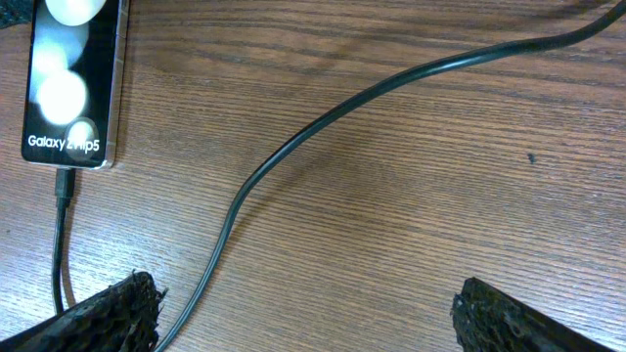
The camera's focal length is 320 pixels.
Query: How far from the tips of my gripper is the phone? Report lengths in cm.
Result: Roughly 21.7 cm.
